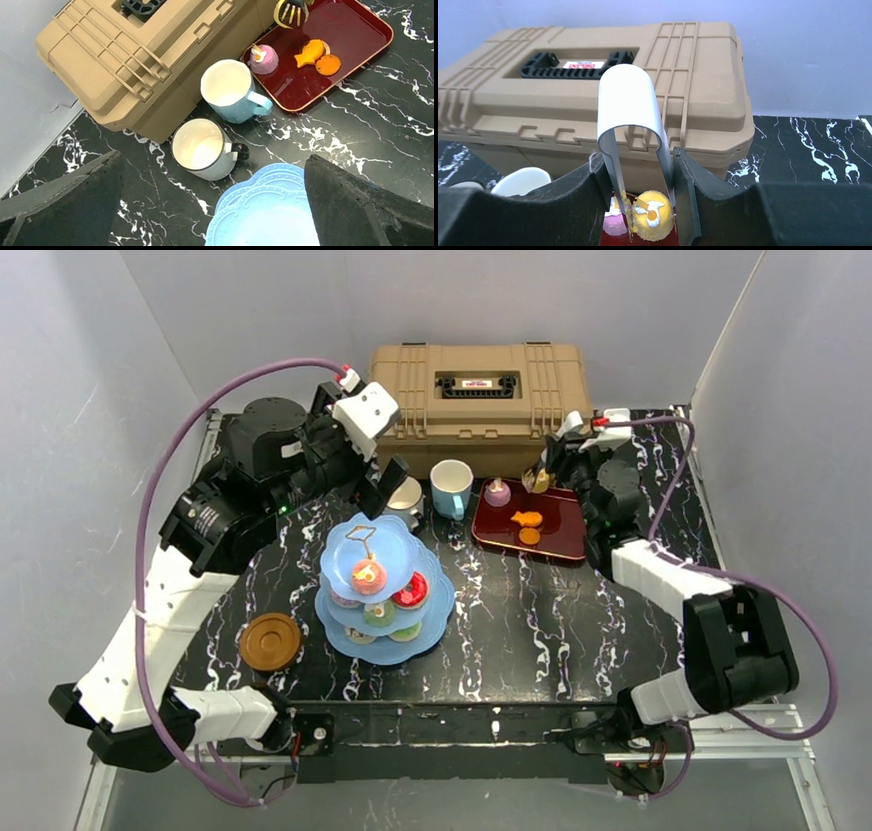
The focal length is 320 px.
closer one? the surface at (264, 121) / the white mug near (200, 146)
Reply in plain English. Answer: The white mug near (200, 146), it seems.
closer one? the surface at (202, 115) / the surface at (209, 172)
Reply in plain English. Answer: The surface at (209, 172), it seems.
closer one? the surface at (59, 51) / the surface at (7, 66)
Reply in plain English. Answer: The surface at (59, 51), it seems.
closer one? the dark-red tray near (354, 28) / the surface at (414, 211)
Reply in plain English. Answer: The surface at (414, 211), it seems.
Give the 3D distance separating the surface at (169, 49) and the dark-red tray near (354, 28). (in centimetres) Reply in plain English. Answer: Best guess: 35.7 centimeters.
